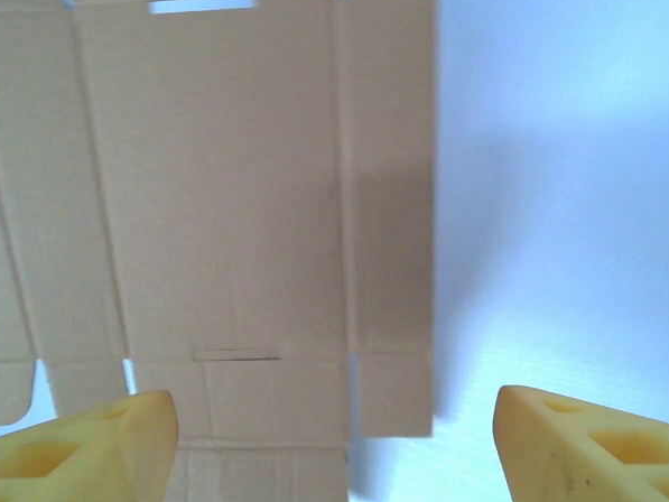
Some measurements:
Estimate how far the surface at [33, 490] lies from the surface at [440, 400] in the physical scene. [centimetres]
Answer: I'd say 17.6 cm.
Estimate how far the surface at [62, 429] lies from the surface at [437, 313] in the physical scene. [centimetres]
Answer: I'd say 17.4 cm.
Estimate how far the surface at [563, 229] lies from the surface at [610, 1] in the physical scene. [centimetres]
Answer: I'd say 11.8 cm.
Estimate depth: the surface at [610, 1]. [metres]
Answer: 0.211 m.
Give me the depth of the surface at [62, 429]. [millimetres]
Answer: It's 73 mm away.
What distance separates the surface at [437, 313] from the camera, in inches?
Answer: Looks like 8.6 in.
